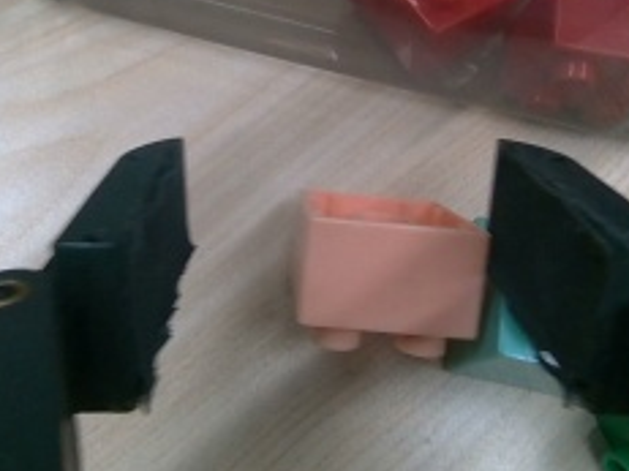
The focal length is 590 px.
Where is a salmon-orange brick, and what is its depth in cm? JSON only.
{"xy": [388, 270], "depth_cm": 9.8}
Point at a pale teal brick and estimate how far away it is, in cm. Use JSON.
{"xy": [507, 360], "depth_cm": 10.4}
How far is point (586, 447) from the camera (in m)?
0.123
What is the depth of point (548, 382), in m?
0.115
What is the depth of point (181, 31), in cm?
15.4
